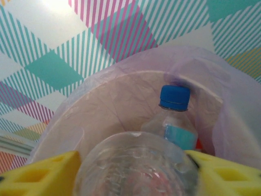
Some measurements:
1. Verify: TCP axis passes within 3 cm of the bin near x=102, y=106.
No
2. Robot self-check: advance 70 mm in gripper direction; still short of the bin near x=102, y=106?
Yes
